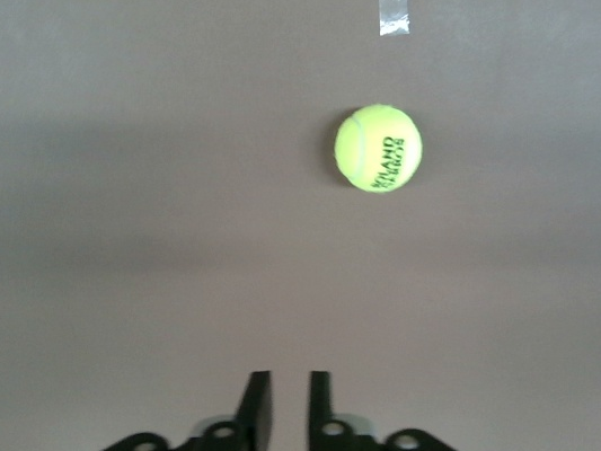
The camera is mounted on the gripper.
The distance from the camera to the surface at (568, 419) is 48.2 cm.
The distance from the camera to the surface at (21, 1) is 34.5 cm.
The distance from the camera to the surface at (478, 271) is 42.3 cm.
The distance from the camera to the surface at (11, 158) is 38.1 cm.
The distance from the camera to the surface at (532, 236) is 41.2 cm.
The distance from the camera to the surface at (98, 166) is 38.5 cm.
The surface at (264, 115) is at a depth of 37.4 cm.
